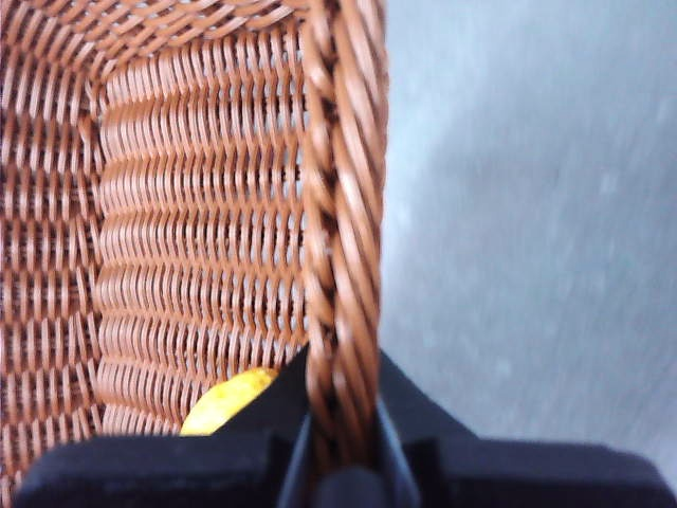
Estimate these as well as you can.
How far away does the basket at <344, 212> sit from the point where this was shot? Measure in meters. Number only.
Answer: 0.086
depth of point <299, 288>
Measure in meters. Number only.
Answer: 0.175
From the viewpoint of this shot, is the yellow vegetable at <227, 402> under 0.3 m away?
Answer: Yep
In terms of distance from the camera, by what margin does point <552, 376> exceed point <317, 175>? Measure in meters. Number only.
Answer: 0.270
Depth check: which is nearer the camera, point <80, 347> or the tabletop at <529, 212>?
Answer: point <80, 347>
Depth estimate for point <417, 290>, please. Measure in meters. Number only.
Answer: 0.412
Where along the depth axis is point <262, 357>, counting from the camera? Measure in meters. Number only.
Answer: 0.184
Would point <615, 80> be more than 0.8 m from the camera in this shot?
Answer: Nope
